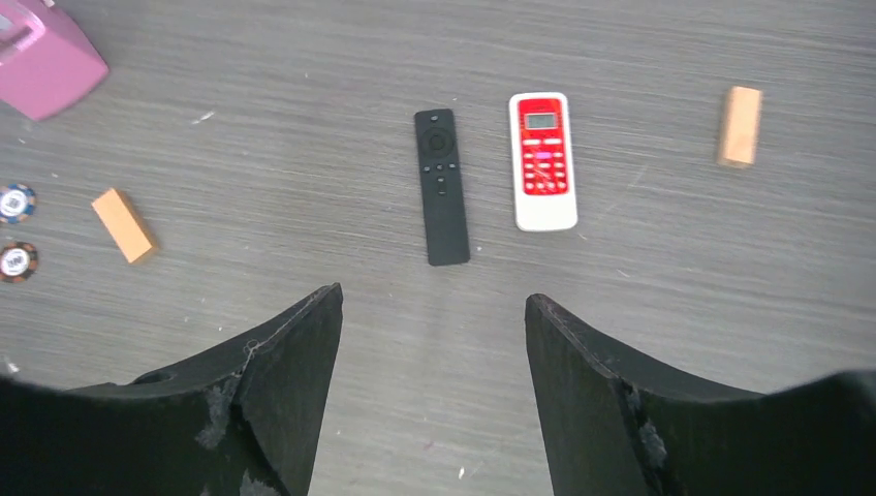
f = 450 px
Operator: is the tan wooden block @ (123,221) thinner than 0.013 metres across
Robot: no
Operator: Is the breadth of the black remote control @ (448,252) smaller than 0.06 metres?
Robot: yes
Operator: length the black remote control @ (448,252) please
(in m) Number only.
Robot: 0.149
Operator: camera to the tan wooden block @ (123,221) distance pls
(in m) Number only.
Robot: 0.421
